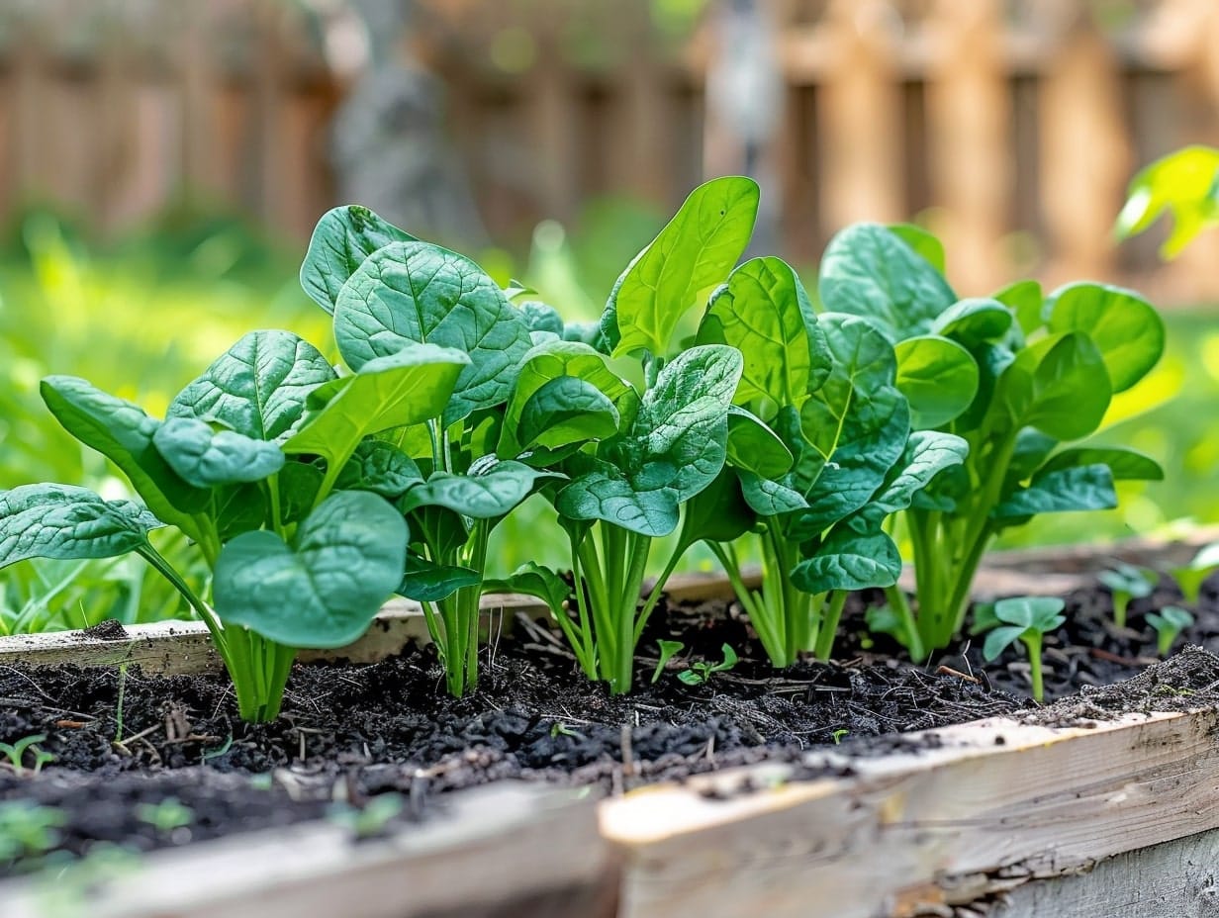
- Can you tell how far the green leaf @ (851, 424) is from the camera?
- Roughly 0.946 meters from the viewpoint.
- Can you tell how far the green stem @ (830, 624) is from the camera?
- Roughly 0.982 meters from the viewpoint.
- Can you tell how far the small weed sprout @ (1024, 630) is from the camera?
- Roughly 0.967 meters from the viewpoint.
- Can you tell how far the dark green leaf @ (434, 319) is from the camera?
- Roughly 0.847 meters from the viewpoint.
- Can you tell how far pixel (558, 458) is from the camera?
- Roughly 0.870 meters from the viewpoint.
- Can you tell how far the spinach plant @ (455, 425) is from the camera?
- Roughly 0.899 meters from the viewpoint.
